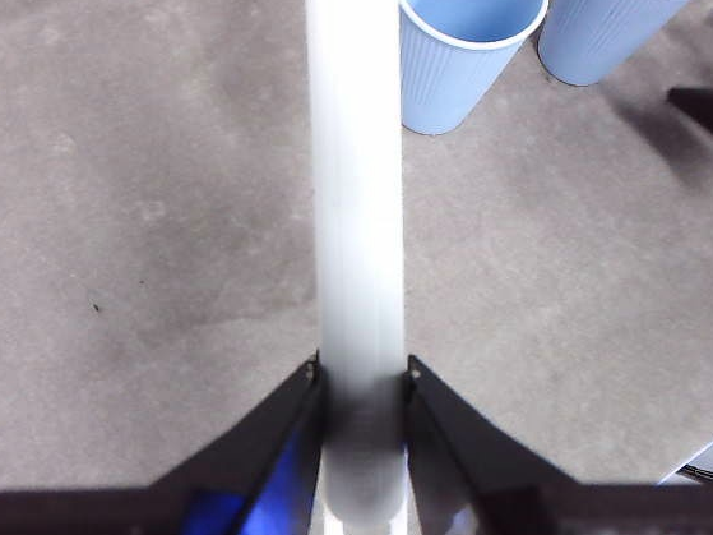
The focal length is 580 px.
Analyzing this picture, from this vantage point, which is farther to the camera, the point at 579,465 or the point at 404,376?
the point at 579,465

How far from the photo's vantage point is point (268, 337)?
34.4cm

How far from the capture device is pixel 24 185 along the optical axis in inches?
14.24

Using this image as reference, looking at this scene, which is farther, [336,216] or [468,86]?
[468,86]

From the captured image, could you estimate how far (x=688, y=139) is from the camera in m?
0.414

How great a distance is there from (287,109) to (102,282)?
16.3cm

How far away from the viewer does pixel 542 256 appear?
0.376m

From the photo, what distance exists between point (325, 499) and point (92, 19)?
15.58 inches

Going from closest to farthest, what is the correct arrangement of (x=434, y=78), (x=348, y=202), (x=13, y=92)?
1. (x=348, y=202)
2. (x=434, y=78)
3. (x=13, y=92)

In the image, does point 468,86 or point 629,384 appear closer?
point 468,86

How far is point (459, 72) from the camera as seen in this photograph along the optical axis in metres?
0.316

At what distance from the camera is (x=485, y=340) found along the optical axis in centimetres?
35.6

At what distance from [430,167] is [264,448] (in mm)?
321

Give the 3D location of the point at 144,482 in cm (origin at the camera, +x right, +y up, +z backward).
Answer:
(-11.4, -11.5, -31.6)

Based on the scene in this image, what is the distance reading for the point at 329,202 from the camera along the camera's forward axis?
0.114 metres

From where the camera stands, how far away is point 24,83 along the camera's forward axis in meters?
0.383

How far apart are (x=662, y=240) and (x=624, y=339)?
3.02 inches

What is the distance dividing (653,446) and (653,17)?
9.98 inches

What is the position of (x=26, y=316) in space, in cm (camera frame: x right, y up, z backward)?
(-19.0, -2.8, -33.7)

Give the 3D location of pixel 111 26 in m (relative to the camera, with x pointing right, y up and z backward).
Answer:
(-0.169, 0.167, -0.402)

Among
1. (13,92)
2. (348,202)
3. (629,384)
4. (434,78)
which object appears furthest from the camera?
(13,92)

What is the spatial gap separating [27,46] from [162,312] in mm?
210

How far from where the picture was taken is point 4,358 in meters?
0.329
